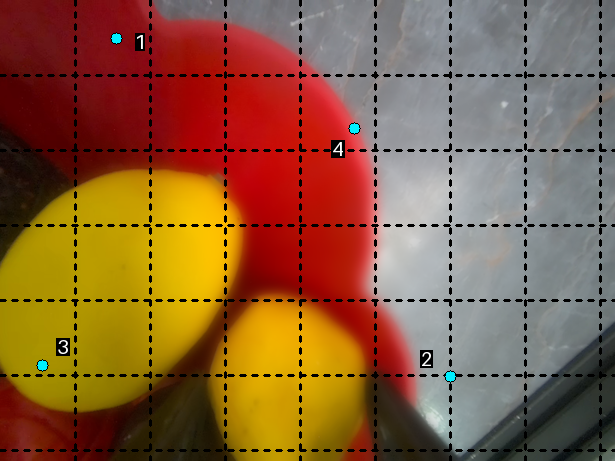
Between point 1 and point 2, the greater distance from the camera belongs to point 2.
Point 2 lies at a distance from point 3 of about 0.180 metres.
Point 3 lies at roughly 0.063 metres from the camera.
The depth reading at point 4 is 0.071 metres.
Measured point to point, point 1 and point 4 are 0.074 metres apart.
